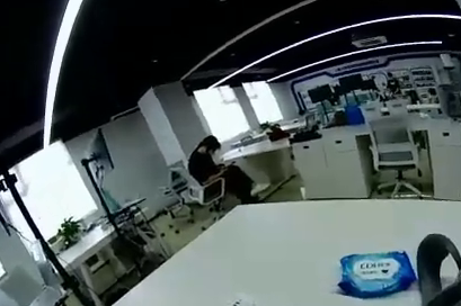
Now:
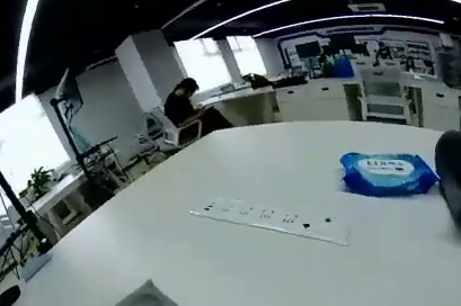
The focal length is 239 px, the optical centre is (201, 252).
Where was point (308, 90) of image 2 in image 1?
[322, 144]
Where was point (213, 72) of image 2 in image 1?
[232, 121]
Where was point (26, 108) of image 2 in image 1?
[54, 154]
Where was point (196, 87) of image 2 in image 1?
[218, 144]
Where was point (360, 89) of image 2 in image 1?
[370, 139]
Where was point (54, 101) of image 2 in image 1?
[85, 161]
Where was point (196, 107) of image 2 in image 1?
[218, 162]
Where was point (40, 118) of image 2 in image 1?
[67, 166]
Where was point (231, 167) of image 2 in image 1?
[253, 259]
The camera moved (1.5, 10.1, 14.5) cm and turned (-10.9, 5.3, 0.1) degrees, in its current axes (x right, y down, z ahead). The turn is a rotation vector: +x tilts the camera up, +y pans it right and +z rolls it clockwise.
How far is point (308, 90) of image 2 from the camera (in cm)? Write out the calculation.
Same point in image 1: (322, 144)
Lens distortion: too large to triangulate
Estimated depth ≈ 185.5 cm
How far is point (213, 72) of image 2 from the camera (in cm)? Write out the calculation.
Same point in image 1: (232, 121)
Lens distortion: too large to triangulate
Estimated depth ≈ 440.6 cm
